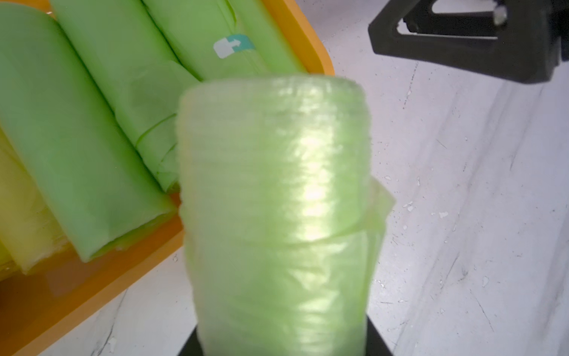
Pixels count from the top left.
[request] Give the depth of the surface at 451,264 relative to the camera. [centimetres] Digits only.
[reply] 24.3
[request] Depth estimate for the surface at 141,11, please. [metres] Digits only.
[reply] 0.156
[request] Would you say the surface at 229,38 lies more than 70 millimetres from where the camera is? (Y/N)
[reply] Y
